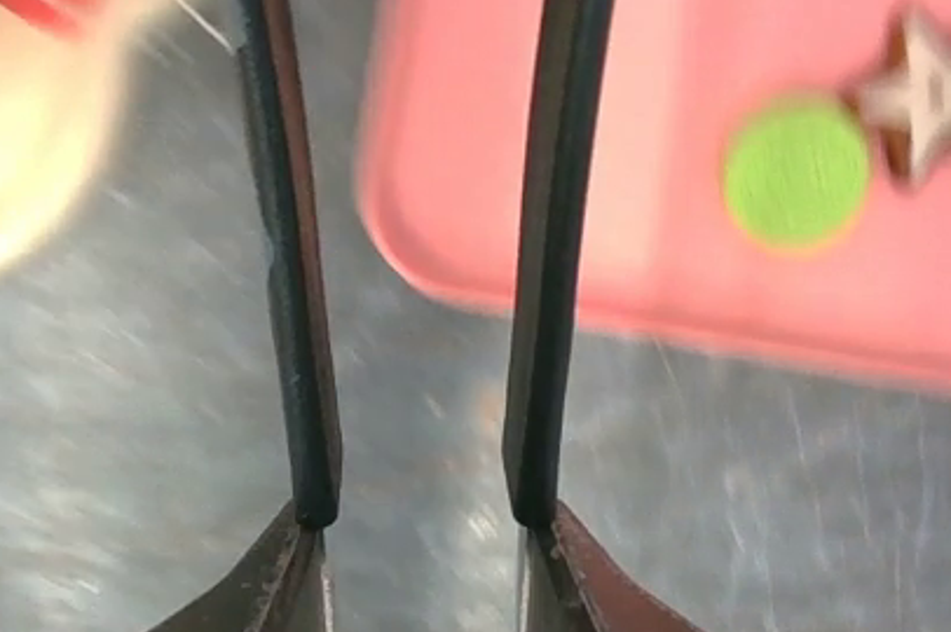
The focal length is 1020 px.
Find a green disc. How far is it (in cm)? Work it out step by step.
Position in the image: (795, 167)
Opposite edges: (796, 97), (796, 246)
Size in the image = 246 - 97 = 149 px
Physical size ≈ 4.4 cm
Depth = focal length × physical size / size in the image = 1020 × 4.4 / 149 = 30.1 cm
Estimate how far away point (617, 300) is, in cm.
31.7
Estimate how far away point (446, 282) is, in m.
0.312
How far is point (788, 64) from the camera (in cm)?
30.1
